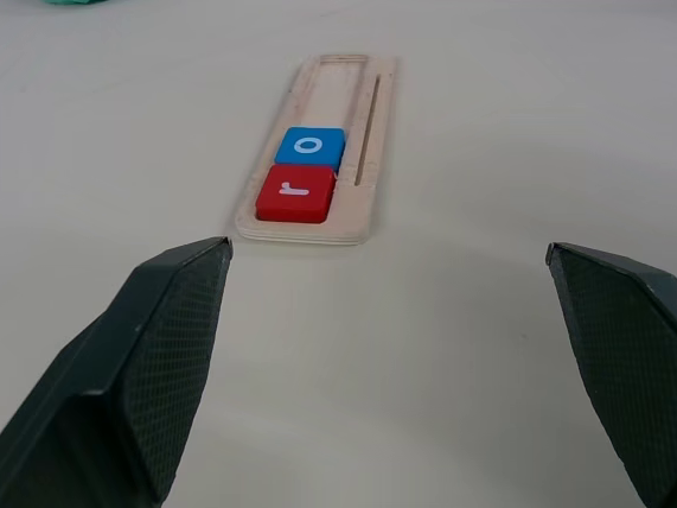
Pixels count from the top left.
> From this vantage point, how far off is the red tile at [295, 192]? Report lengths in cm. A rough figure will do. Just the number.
22
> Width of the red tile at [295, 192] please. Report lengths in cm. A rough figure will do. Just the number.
3
